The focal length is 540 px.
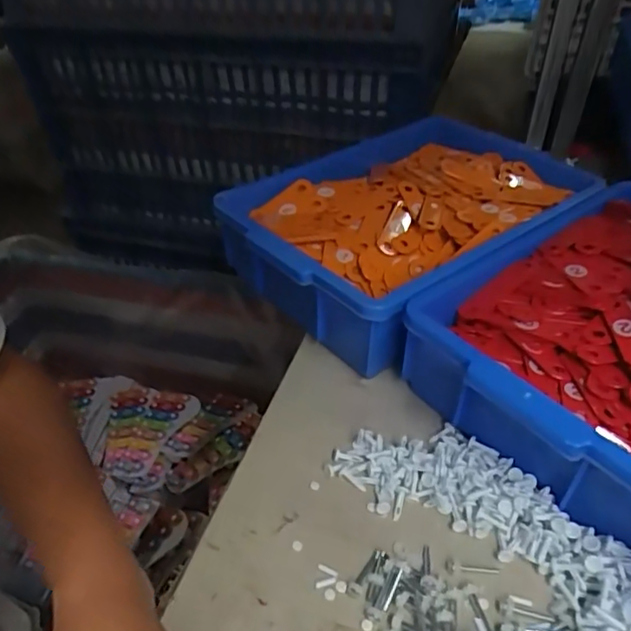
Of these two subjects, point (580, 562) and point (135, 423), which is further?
point (135, 423)

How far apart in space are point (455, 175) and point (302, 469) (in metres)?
0.357

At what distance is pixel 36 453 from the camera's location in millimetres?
355

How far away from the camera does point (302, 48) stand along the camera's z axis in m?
0.813

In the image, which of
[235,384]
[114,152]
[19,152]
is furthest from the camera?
[19,152]

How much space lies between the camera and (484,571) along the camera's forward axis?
371 mm

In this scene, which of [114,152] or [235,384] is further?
[235,384]

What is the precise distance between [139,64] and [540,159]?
0.706m

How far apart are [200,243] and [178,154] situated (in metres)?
0.186

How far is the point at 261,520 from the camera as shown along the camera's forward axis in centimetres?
39.3

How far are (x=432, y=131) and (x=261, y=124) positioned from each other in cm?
38.8

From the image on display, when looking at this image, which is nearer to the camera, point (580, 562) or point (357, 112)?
point (580, 562)

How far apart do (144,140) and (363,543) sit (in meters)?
0.915

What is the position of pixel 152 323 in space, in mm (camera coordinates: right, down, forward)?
(-346, 18, 1155)

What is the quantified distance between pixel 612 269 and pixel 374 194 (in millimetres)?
244

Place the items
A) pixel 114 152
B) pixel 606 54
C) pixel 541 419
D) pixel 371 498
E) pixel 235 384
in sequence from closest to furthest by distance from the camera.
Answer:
pixel 541 419 → pixel 371 498 → pixel 606 54 → pixel 114 152 → pixel 235 384

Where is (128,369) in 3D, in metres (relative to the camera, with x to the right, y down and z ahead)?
(-0.439, 0.127, 1.274)

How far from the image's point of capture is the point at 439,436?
1.476 ft

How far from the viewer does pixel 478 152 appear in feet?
2.217

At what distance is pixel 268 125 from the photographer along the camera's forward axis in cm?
94.8

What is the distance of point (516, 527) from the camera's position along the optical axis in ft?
1.268

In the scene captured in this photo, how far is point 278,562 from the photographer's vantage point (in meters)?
0.372

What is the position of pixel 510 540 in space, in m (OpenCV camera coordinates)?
(0.138, 0.159, 0.384)
